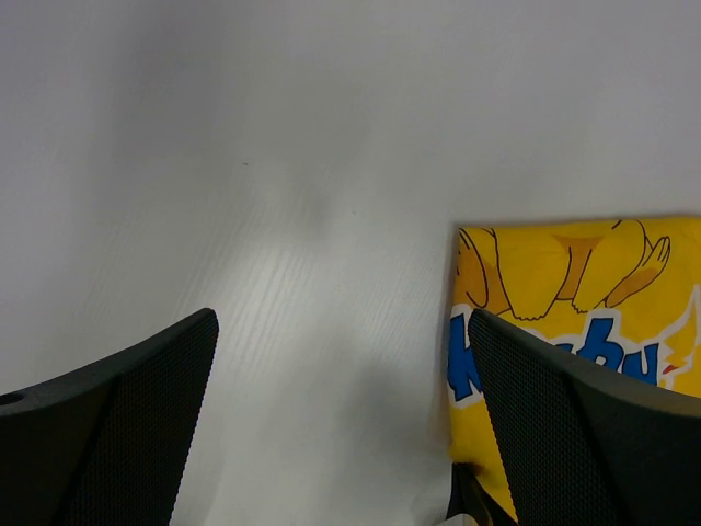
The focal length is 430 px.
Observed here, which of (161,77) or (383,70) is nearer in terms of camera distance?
(161,77)

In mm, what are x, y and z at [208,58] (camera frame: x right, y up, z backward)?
(-90, 130, -269)

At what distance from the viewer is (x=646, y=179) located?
1.199 feet

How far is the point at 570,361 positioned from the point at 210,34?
273 mm

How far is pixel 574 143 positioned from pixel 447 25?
0.454 feet

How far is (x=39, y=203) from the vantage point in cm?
26.6

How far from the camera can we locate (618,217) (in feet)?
1.207

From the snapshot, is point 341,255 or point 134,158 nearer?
point 134,158

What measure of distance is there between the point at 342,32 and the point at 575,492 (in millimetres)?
286

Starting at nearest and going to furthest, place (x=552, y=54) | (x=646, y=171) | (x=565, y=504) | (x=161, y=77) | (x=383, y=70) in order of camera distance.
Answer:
(x=565, y=504), (x=161, y=77), (x=383, y=70), (x=552, y=54), (x=646, y=171)

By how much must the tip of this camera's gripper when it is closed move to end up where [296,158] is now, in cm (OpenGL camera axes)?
(-3.5, 9.2, -14.6)

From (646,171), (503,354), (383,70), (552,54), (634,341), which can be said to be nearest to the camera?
(503,354)

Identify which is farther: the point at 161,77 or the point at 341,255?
the point at 341,255

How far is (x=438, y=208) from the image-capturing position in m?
0.328

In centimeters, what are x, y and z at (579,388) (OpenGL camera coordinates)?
(4.3, -2.3, -8.1)

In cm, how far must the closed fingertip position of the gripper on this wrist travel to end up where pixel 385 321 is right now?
19.5

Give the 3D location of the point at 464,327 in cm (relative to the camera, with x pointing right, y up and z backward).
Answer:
(9.1, -5.0, -34.6)

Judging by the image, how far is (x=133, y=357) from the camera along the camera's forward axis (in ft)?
0.322

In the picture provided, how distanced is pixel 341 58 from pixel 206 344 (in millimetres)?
225

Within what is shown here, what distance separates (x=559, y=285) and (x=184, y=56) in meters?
0.328

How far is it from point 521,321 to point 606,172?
14.2cm

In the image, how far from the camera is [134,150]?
10.68 inches

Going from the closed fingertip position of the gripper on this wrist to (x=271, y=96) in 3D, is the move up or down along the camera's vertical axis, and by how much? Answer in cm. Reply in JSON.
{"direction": "up", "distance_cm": 12.9}

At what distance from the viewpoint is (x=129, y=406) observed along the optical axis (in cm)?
8.9

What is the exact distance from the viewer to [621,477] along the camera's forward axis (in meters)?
0.068

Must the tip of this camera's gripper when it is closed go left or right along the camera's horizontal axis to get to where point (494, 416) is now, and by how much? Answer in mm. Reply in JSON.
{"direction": "right", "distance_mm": 45}

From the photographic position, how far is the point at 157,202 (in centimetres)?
28.2
